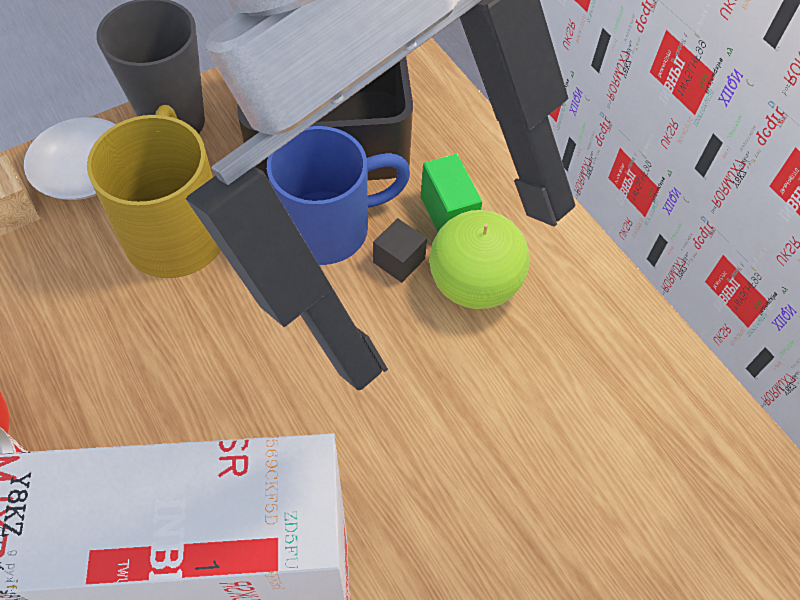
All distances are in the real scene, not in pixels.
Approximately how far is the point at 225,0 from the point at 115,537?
1.746m

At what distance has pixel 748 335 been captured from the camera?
87.5 centimetres

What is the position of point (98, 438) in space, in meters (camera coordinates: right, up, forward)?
(-0.213, -0.098, 0.572)

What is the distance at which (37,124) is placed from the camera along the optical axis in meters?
1.672

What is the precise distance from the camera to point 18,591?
1.096 ft

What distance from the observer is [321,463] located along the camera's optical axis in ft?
1.195

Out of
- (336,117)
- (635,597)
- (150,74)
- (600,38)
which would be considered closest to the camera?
(635,597)

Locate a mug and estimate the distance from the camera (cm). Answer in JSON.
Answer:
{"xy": [150, 174], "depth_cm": 64.7}

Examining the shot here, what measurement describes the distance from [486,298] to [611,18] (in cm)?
40.9

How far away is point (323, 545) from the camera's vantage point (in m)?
0.346

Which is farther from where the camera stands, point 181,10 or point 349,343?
point 181,10

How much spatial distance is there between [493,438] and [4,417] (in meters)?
0.334

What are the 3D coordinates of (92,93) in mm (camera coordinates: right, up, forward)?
(-653, 438, 1719)

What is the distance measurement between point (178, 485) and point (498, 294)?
301 mm

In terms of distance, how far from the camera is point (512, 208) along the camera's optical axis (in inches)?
26.88

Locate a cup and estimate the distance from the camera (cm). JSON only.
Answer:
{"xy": [151, 42], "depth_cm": 67.9}

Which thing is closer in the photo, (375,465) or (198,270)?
(375,465)

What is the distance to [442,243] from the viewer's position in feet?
1.948

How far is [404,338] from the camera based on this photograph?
61.8 cm
